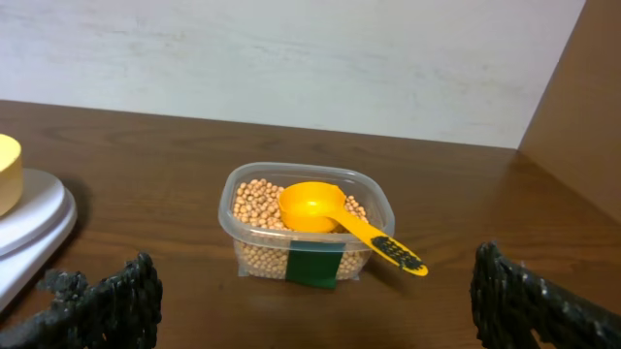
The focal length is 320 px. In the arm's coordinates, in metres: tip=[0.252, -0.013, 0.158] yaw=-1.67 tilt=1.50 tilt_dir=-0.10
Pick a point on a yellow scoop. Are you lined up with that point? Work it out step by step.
Yellow scoop: at (311, 202)
Spot straight below the gripper: below the picture
Gap right in the picture ≈ 0.014 m
Gap up in the picture ≈ 0.193 m
Picture right, in the arm's axes = (cos(yaw), sin(yaw)) = (cos(-1.67), sin(-1.67)) = (-0.099, -0.995)
Picture up, in the arm's axes = (-sin(yaw), cos(yaw)) = (0.995, -0.099)
Move = gap right × picture right + gap up × picture up = 0.014 × (-0.099, -0.995) + 0.193 × (0.995, -0.099) = (0.191, -0.033) m
Target = tip + move = (0.252, -0.013) + (0.191, -0.033) = (0.443, -0.046) m
Length of the move = √(0.191² + (-0.033)²) = 0.194 m
Lined up (within 0.02 m)? 0.194 ≥ 0.02, so no
